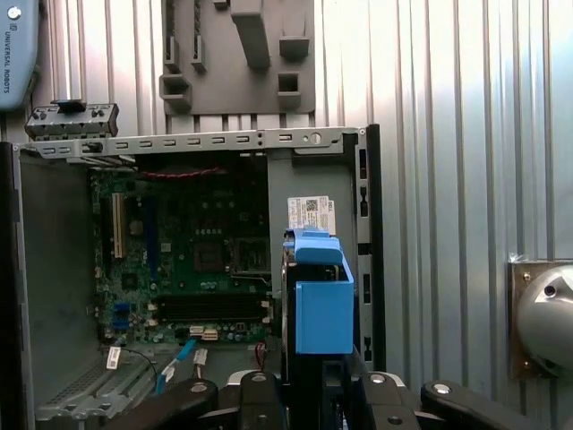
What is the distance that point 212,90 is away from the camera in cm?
48.0

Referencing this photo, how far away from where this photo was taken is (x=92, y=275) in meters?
0.47

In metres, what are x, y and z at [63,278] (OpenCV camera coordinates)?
(-0.265, 0.069, 0.416)

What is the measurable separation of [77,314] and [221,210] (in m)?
0.22

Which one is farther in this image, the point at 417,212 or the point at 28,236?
the point at 417,212

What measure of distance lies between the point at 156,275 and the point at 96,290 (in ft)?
0.29

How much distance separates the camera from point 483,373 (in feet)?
1.58

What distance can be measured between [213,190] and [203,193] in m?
0.01

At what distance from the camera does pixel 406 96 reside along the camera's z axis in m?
0.48

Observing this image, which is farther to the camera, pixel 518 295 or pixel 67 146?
pixel 518 295

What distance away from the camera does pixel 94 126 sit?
35.8 cm

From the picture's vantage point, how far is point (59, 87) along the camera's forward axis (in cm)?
49.3

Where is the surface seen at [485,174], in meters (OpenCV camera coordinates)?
(0.270, -0.062, 0.477)

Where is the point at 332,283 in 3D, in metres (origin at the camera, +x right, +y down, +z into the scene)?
(0.016, 0.022, 0.120)

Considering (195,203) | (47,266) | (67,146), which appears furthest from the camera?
(195,203)

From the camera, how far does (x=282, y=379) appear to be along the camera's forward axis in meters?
0.12

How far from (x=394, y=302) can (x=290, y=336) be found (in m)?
0.40

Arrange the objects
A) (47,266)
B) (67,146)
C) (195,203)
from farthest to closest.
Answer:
(195,203) > (47,266) > (67,146)

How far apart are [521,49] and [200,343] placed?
23.22 inches

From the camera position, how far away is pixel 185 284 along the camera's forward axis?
472 mm

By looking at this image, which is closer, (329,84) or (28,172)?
(28,172)

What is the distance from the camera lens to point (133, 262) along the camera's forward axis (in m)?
0.47

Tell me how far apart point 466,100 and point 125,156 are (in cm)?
43.4
